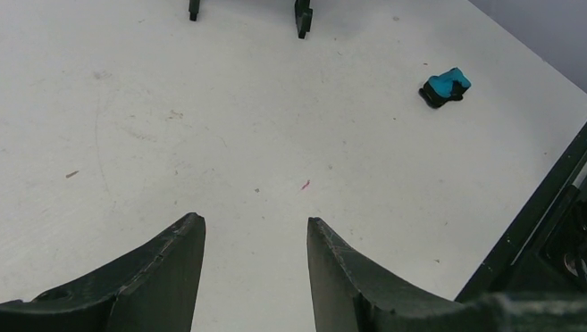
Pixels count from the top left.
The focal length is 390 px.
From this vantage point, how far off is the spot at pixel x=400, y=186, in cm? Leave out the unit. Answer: 47.0
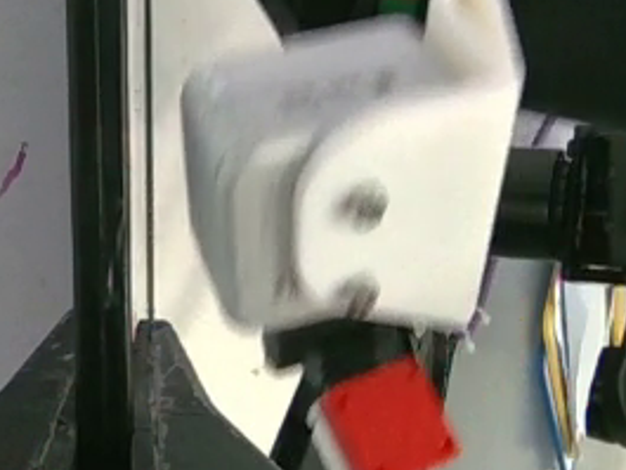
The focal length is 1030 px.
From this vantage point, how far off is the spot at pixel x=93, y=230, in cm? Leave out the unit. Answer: 9.6
